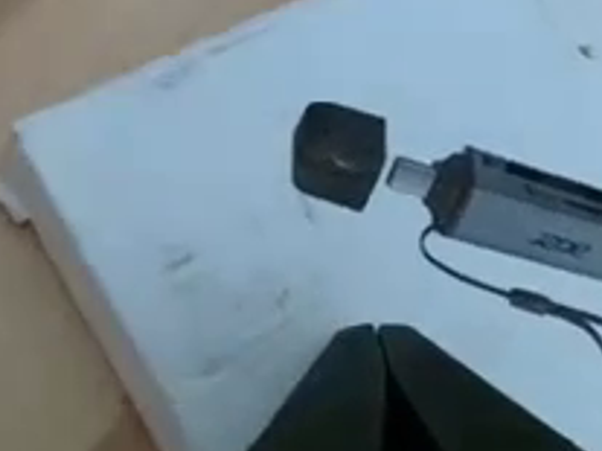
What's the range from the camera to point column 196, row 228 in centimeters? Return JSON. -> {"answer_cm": 11.0}
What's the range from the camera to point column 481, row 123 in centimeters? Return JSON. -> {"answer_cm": 12.5}
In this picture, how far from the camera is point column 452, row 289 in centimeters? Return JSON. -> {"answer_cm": 11.9}
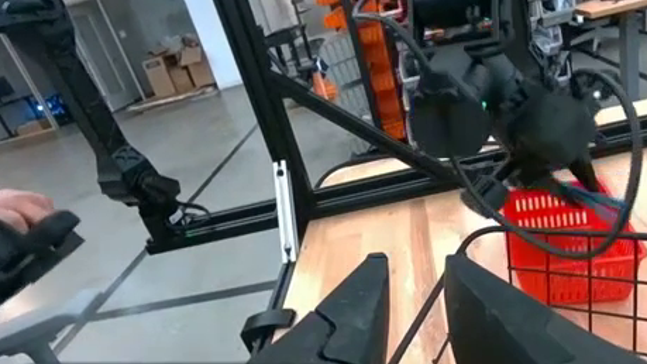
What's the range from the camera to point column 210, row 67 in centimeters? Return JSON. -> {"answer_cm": 546.6}
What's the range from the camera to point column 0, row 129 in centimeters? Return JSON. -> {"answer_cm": 543.0}
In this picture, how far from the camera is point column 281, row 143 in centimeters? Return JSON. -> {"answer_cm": 67.3}
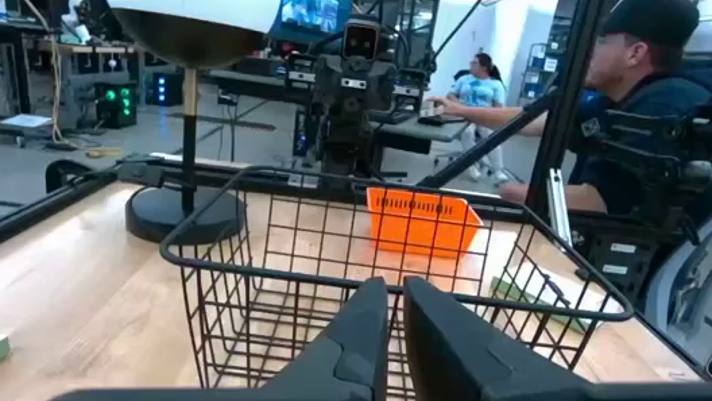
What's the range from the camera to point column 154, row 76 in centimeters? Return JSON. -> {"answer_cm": 406.5}
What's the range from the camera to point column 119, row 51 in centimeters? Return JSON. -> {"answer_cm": 368.2}
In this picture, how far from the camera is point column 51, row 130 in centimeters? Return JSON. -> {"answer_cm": 336.9}
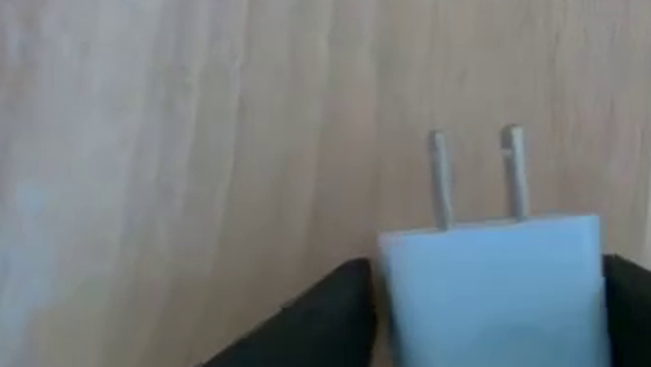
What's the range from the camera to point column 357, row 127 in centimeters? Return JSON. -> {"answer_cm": 10.7}
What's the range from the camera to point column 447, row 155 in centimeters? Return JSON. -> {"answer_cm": 10.5}
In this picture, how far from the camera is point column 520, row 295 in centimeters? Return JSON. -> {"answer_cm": 8.4}
